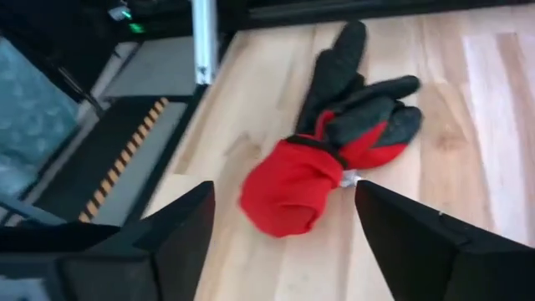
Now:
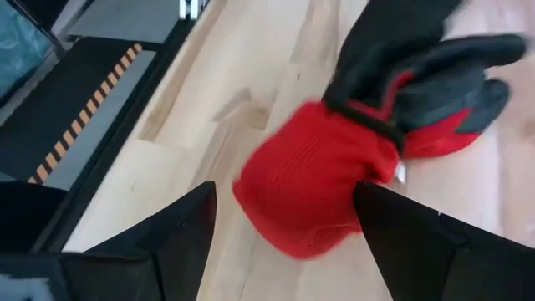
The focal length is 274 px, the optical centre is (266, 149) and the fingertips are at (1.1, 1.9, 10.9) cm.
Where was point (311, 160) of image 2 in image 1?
[283, 174]
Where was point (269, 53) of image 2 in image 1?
[261, 105]
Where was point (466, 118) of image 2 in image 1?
[381, 134]
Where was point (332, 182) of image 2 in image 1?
[299, 187]
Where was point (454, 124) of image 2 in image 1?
[373, 141]
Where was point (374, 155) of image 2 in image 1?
[320, 165]
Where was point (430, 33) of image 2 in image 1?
[345, 86]
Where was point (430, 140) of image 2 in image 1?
[360, 153]
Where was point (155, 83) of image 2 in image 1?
[179, 132]
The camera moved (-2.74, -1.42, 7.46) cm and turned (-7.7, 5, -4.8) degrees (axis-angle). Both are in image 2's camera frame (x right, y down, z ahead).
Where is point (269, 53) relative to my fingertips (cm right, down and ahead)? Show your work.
Same point in image 1: (261, 105)
Lens distortion: small
Corrected for the turn = (261, 105) rotated by (7.7, -5, 4.8) degrees = (242, 65)
Parallax in x = 242 − 269 = -27 px
Pixels from centre = 242 − 266 = -24 px
Depth = (focal length × move right − pixels from centre × move ahead) / parallax = (274 × (-2.74) − (-24) × 7.46) / (-27) = (-750.76 − (-179.04)) / (-27) = -571.72 / (-27) = 21.2 cm
Right of the camera = (x − centre x) × depth / focal length = (269 − 266) × 21.2 / 274 = 0.2 cm
Down from the camera = (y − centre y) × depth / focal length = (53 − 149) × 21.2 / 274 = -7.4 cm
Offset = (right, down, depth) − fingertips = (0.2, -7.4, 21.2) − (1.1, 1.9, 10.9) = (-0.9, -9.3, 10.3) cm
Is that point where the fingertips would close? no
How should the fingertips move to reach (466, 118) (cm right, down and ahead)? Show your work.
Same point in image 1: (381, 134)
Lens distortion: small
Corrected for the turn = (381, 134) rotated by (7.7, -5, 4.8) degrees = (358, 106)
Parallax in x = 358 − 466 = -108 px
Pixels from centre = 358 − 266 = 92 px
Depth = (focal length × move right − pixels from centre × move ahead) / parallax = (274 × (-2.74) − 92 × 7.46) / (-108) = (-750.76 − 686.32) / (-108) = -1437.08 / (-108) = 13.3 cm
Right of the camera ≈ 9.9 cm
Down from the camera ≈ -1.5 cm
Offset = (right, down, depth) − fingertips = (9.9, -1.5, 13.3) − (1.1, 1.9, 10.9) = (8.8, -3.4, 2.4) cm
Is that point where the fingertips would close? no
